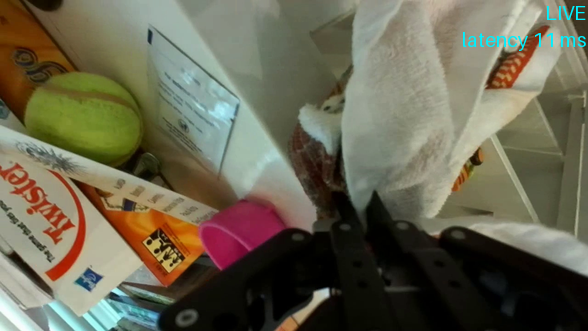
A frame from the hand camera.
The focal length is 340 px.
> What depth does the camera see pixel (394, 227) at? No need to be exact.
In camera coordinates, pixel (394, 227) has a depth of 13 centimetres.
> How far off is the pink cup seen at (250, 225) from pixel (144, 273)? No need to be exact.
The segment joining pixel (144, 273) and the pink cup seen at (250, 225) has a length of 14 centimetres.
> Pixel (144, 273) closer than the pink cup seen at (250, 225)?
no
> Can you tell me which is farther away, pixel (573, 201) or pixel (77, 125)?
Comparing pixel (573, 201) with pixel (77, 125), the object at greater depth is pixel (573, 201).
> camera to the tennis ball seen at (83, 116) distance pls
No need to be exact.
From where the picture was taken, the tennis ball seen at (83, 116) is about 19 centimetres away.
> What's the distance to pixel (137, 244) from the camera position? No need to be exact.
Pixel (137, 244) has a depth from the camera of 26 centimetres.
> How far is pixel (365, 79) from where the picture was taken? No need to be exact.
Seen from the camera, pixel (365, 79) lies at a depth of 13 centimetres.
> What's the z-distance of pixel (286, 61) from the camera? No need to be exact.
The estimated depth of pixel (286, 61) from the camera is 19 centimetres.
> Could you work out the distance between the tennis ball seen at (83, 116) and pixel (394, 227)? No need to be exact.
The direct distance between the tennis ball seen at (83, 116) and pixel (394, 227) works out to 18 centimetres.
